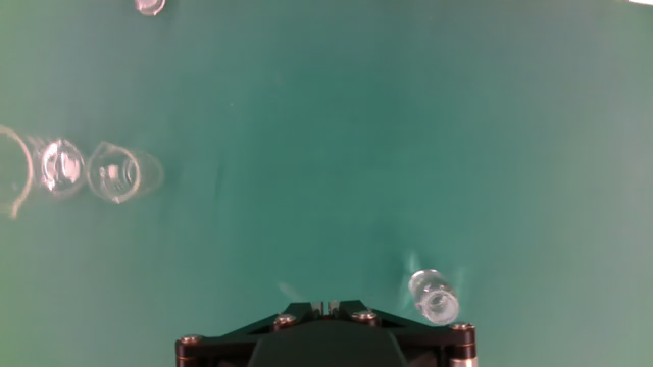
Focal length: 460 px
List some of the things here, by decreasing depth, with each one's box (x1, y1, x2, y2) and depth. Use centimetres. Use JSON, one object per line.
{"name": "clear glass beaker", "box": [0, 126, 85, 219], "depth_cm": 57.5}
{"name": "clear glass beaker", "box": [87, 142, 164, 204], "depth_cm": 56.4}
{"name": "clear glass beaker", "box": [409, 270, 459, 325], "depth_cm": 48.8}

